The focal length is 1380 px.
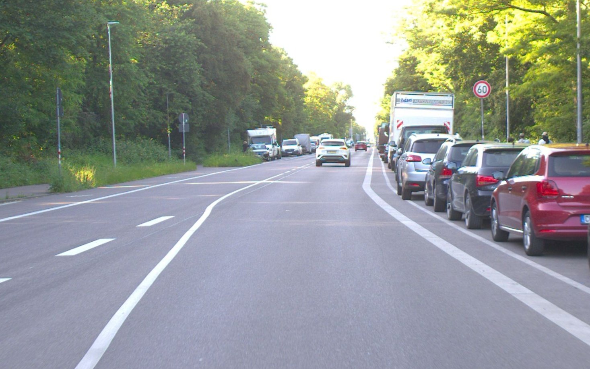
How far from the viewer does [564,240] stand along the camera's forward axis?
17644 mm

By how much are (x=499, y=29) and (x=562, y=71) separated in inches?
535

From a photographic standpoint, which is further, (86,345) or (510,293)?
(510,293)

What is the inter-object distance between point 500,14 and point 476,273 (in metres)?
47.3

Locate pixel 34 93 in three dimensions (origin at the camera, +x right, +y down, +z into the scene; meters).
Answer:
(-10.99, -3.79, 58.14)

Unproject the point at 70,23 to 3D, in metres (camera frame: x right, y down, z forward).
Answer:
(-9.46, -6.74, 58.03)

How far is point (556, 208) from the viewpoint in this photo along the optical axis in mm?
17207

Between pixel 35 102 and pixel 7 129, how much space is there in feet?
6.44

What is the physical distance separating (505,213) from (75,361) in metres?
11.8

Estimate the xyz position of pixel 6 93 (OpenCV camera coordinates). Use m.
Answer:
(-11.89, -3.72, 56.92)

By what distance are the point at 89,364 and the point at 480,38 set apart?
66224mm

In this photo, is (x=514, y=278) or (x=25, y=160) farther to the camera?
(x=25, y=160)

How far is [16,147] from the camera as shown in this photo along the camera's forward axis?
59.5 m

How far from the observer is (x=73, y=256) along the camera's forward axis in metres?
18.0

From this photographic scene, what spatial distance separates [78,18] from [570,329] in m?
49.0

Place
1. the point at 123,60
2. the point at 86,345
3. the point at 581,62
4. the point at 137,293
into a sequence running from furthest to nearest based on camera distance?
the point at 123,60, the point at 581,62, the point at 137,293, the point at 86,345

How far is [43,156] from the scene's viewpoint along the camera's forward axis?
65145 millimetres

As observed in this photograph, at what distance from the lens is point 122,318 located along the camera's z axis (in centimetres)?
1172

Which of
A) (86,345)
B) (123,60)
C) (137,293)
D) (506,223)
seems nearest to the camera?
(86,345)

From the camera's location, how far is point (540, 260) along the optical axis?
56.2ft

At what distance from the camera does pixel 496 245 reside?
63.2 feet

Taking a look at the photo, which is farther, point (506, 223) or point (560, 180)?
point (506, 223)

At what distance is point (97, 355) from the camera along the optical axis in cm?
965
